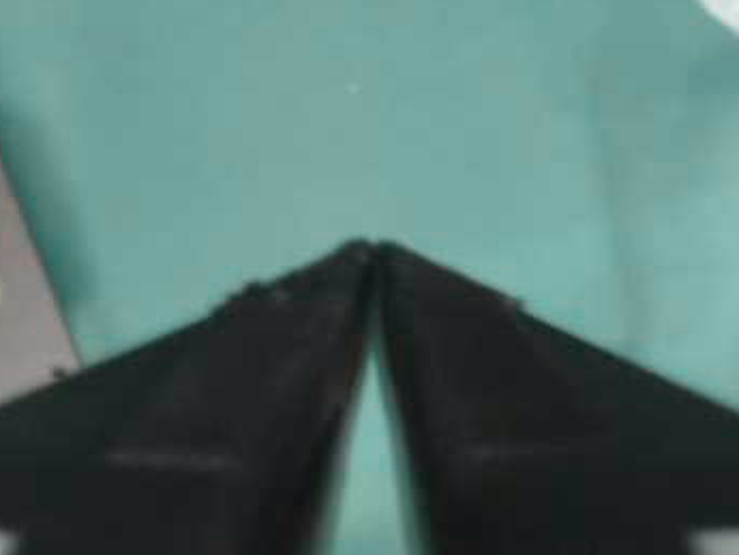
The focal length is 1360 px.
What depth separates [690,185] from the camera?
0.47 meters

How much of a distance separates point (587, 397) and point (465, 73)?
0.34 meters

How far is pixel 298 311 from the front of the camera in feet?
0.43

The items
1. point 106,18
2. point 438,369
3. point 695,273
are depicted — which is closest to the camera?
point 438,369

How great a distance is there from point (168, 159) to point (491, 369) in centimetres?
33.6

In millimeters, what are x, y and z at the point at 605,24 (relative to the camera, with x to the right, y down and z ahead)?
(76, -82, 438)

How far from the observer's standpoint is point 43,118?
1.399 ft

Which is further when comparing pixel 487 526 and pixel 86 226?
pixel 86 226

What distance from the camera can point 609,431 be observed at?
0.326ft

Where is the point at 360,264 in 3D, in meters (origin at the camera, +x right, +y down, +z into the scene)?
(-0.001, -0.001, 0.151)

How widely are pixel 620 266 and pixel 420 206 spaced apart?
0.08m

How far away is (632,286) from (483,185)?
70 mm

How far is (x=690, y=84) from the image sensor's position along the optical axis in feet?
1.49

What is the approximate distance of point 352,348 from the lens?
14.5 centimetres

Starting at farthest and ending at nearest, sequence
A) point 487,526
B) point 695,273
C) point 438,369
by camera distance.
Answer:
point 695,273 → point 438,369 → point 487,526

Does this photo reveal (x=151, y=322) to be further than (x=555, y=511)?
Yes

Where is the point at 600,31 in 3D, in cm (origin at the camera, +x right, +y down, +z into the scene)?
(7.5, -8.0, 43.9)

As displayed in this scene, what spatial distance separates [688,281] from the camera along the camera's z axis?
488 millimetres

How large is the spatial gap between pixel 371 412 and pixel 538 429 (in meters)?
0.40

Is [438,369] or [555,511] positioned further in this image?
[438,369]

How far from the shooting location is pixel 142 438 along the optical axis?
0.322 feet

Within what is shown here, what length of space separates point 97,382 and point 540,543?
0.04m

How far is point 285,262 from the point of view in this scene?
1.514 feet
